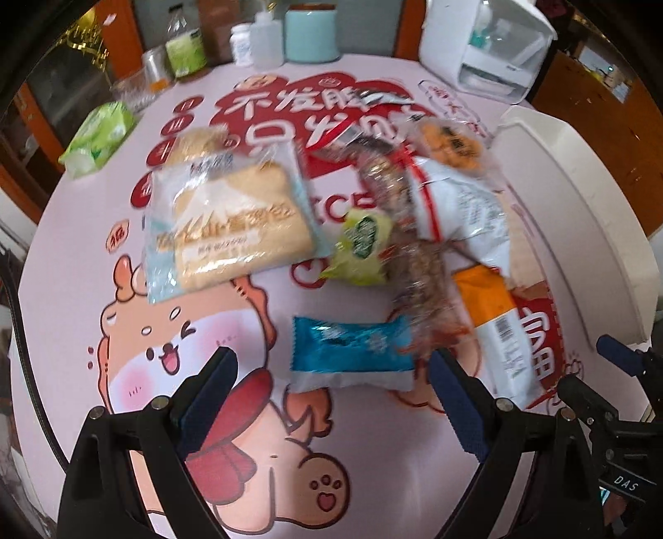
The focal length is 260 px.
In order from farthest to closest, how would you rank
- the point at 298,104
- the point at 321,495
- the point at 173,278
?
the point at 298,104, the point at 173,278, the point at 321,495

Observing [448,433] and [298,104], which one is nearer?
[448,433]

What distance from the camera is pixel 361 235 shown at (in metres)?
0.19

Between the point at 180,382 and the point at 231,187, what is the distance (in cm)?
15.6

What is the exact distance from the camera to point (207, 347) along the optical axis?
166mm

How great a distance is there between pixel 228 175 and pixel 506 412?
231mm

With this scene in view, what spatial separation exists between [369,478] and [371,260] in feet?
0.51

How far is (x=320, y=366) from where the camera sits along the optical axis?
0.488 feet

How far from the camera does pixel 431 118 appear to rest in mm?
228

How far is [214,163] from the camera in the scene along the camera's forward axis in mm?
182

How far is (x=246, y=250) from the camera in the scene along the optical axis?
0.17m

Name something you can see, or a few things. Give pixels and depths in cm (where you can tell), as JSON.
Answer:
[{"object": "blue packet", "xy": [352, 353], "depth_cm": 15.1}, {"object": "clear nut-bar wrapper", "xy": [419, 265]}, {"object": "green packet", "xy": [363, 245], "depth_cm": 18.4}, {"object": "bread pack", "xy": [232, 220], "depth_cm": 17.7}]

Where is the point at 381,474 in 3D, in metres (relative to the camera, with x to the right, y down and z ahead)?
(0.036, 0.133, 0.137)

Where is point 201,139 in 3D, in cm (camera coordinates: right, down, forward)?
(-13.0, -14.4, 20.6)

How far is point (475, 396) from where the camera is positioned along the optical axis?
0.07 metres

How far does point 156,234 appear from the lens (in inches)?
6.64

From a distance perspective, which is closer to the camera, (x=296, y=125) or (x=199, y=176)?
(x=199, y=176)

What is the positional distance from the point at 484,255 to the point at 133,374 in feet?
0.96
